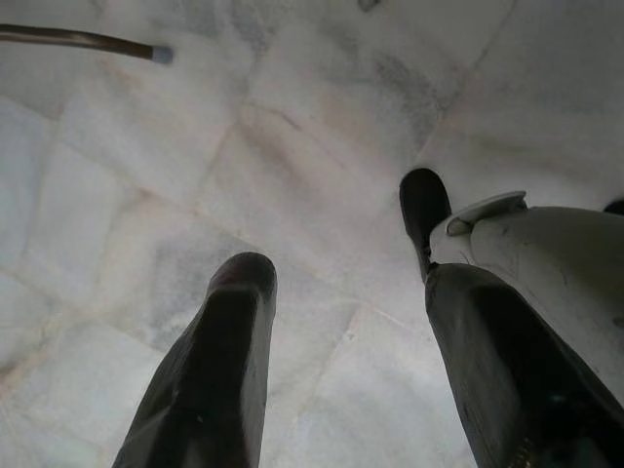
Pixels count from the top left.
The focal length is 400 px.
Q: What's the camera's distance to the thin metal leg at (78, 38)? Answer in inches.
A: 22.3 in.
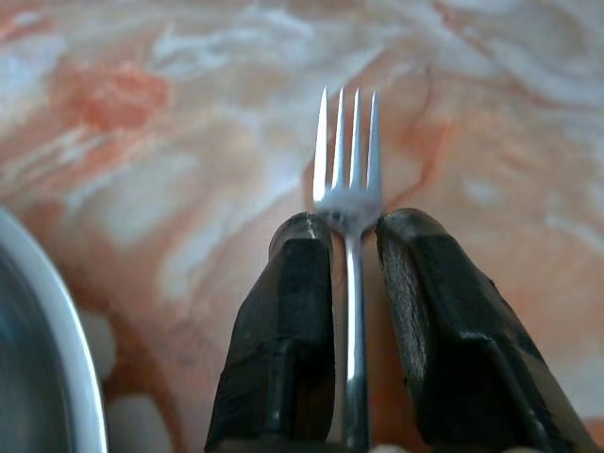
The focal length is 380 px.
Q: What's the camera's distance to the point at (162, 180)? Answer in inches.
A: 5.3 in.
